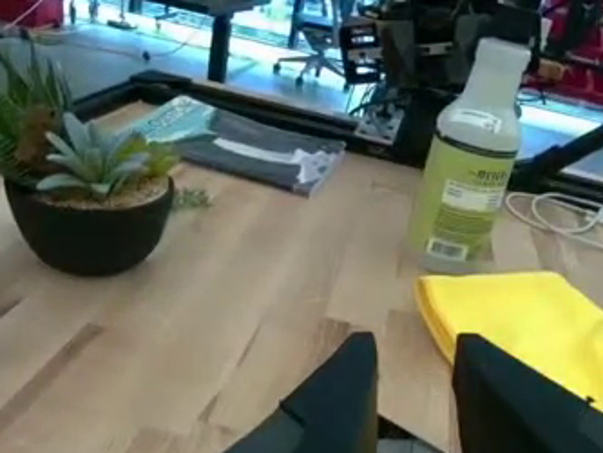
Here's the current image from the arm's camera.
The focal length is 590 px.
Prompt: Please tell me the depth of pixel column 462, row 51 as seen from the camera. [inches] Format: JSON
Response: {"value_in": 24.2}

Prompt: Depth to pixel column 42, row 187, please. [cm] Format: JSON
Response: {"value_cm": 37.9}

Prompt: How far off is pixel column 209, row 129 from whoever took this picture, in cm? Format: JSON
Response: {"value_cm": 72.9}

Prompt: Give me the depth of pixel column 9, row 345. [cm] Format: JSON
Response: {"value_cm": 36.0}

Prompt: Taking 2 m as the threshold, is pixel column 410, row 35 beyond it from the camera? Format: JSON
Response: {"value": false}

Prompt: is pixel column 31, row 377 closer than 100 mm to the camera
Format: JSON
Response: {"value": false}

